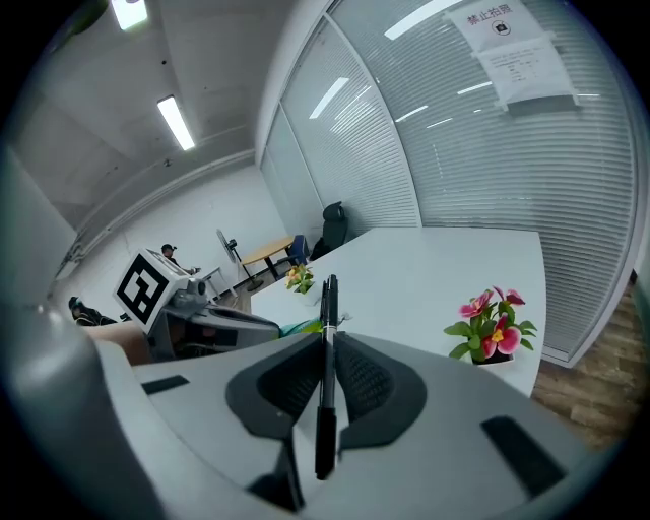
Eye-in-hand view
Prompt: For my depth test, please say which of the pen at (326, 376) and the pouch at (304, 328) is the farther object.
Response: the pouch

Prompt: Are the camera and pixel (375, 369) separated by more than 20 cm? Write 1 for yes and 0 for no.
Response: 0

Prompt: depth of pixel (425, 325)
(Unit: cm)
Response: 29.7 cm

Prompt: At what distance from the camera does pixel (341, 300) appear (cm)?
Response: 50.8 cm

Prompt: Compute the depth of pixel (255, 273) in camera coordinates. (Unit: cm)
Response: 331.3 cm

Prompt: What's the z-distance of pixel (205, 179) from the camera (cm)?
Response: 259.1 cm

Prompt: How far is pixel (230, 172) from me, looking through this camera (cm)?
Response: 280.3 cm

